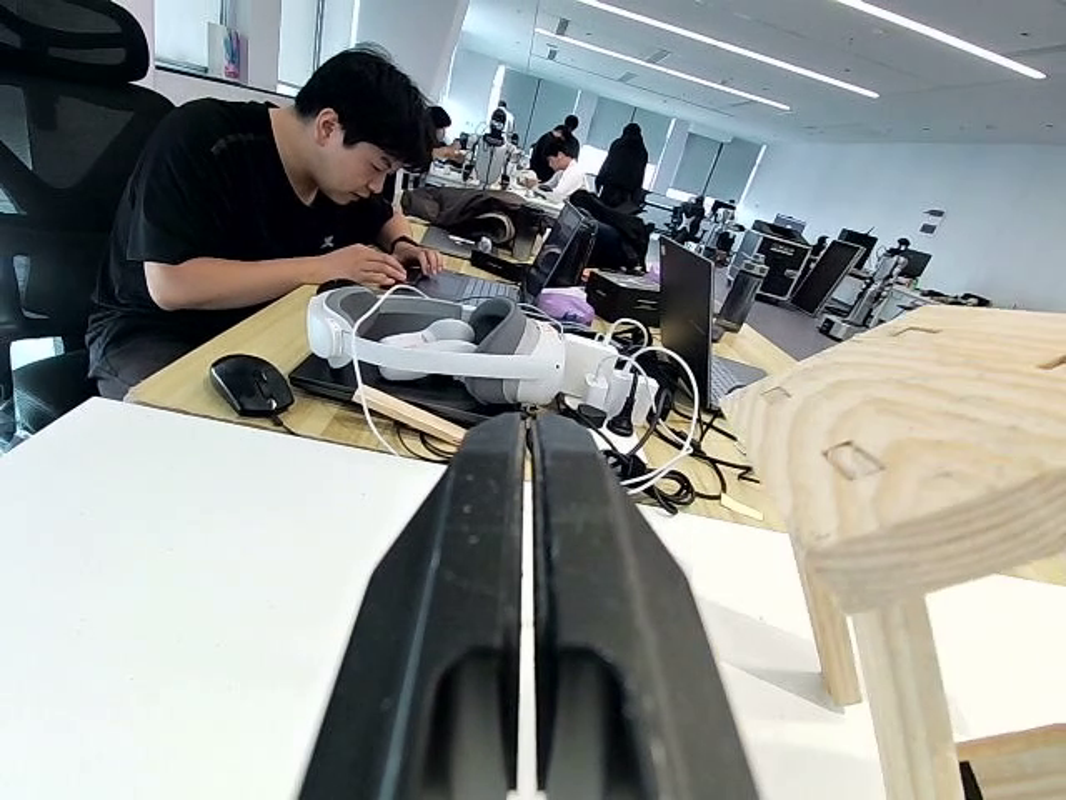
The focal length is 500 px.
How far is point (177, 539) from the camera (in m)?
0.347
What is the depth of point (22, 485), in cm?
35.0
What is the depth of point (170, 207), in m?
0.812
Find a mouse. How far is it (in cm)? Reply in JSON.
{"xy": [250, 382], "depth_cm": 51.6}
